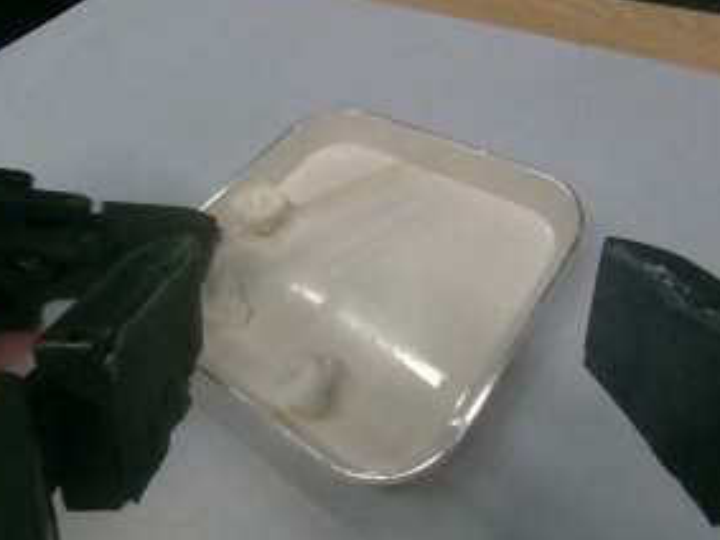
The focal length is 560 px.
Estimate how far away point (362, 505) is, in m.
0.181
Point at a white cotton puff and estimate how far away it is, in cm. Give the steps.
Pixel: (301, 393)
Opposite edges: (293, 415), (321, 354)
Size in pixels = sqrt((321 - 293)**2 + (415 - 354)**2) = 67 px
True size ~ 2.4 cm
Depth = focal length * true size / size in pixels = 560 * 2.4 / 67 = 20.1 cm
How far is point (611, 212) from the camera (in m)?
0.242
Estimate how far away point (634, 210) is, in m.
0.241
